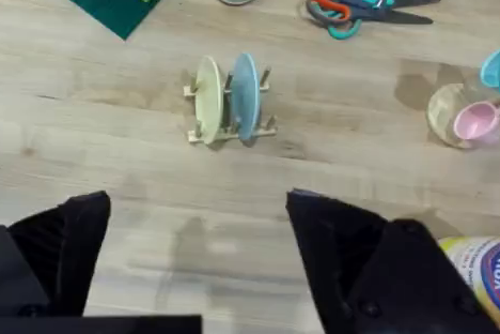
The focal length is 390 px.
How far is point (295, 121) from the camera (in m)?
0.58
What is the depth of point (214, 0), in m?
0.61
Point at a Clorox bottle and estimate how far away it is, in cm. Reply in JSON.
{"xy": [491, 259], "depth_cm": 43.4}
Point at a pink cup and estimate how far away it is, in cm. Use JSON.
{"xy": [477, 125], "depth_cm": 53.9}
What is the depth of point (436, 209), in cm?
56.9
